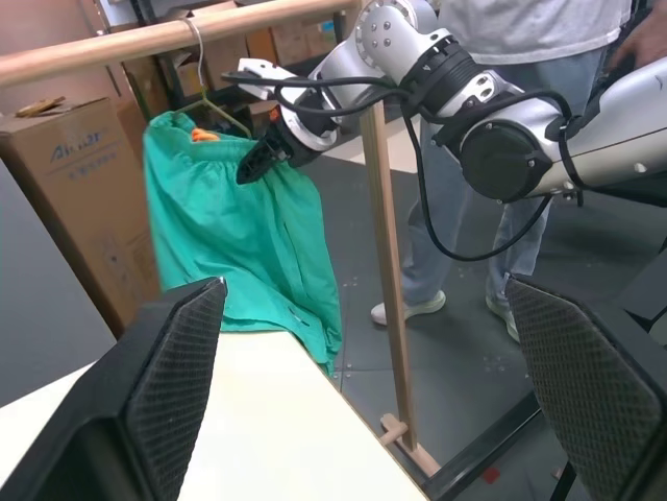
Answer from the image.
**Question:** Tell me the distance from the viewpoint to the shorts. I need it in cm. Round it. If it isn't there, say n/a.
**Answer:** 49 centimetres

